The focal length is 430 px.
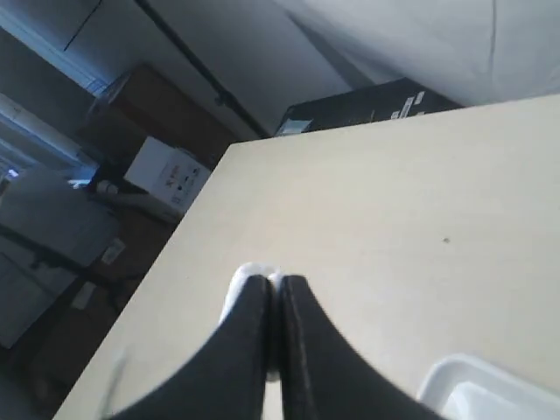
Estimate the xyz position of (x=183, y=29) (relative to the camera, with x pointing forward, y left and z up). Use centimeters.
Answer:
(140.3, 30.8, 52.4)

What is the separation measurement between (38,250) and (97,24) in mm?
917

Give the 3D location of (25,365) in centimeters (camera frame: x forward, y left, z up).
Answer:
(166.4, 96.8, -66.7)

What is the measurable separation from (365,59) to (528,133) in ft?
2.098

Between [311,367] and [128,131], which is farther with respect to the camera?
[128,131]

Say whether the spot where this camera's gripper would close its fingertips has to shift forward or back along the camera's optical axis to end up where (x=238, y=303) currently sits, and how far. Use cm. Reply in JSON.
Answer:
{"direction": "back", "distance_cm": 2.2}

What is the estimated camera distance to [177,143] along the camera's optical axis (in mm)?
1855

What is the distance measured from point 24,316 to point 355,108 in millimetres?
1493

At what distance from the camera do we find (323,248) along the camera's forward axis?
22.35 inches

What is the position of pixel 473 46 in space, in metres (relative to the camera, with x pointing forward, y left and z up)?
(0.641, -0.287, 0.213)

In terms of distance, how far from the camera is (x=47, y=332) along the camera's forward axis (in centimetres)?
170.4

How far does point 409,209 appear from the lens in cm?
50.2

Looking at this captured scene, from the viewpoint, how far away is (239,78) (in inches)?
58.56

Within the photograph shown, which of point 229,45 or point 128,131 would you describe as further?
point 128,131

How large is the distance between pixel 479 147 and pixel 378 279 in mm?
185

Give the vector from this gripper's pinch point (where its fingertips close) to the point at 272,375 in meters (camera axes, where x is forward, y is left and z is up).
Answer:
(-0.008, 0.001, -0.016)

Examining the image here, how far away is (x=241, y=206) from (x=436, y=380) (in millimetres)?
505

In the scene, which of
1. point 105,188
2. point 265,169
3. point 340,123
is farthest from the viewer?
point 105,188

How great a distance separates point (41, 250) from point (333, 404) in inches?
65.26

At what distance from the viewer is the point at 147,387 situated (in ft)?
2.223

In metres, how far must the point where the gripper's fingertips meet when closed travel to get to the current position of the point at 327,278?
0.421

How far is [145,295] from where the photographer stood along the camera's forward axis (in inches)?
34.62

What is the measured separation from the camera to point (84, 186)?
2106 mm

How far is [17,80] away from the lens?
2.283 metres

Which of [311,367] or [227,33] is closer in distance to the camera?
[311,367]

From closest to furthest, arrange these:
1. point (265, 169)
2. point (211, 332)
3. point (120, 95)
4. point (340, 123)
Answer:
1. point (211, 332)
2. point (265, 169)
3. point (340, 123)
4. point (120, 95)

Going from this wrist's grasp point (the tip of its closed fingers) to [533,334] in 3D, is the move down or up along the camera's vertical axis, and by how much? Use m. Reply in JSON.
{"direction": "down", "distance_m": 0.079}
